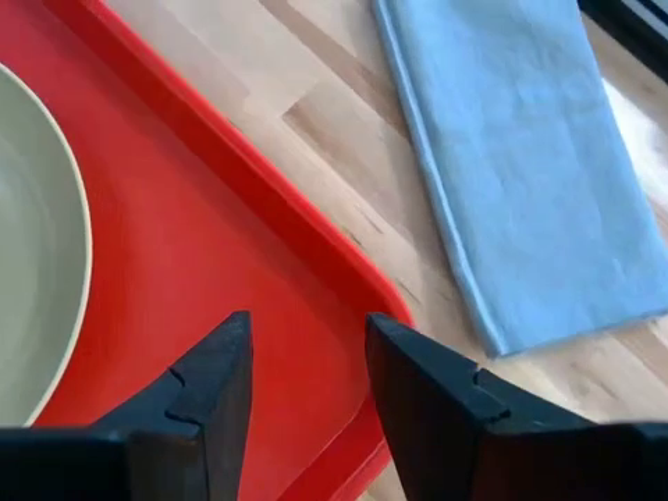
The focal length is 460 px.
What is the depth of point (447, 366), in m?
0.076
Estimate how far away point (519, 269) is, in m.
0.242
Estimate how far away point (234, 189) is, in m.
0.251
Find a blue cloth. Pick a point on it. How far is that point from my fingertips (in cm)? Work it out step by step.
Where the fingertips would meet: pixel (317, 328), depth ≈ 10.9 cm
Blue cloth: pixel (529, 181), depth ≈ 25.2 cm
Ahead = object depth - fingertip depth = 25.2 - 10.9 = 14.3 cm
Right of the fingertips ≈ 13.2 cm
Down from the fingertips ≈ -5.7 cm
Total distance = √(ahead² + right² + down²) = √(14.3² + 13.2² + (-5.7)²) = 20.3 cm
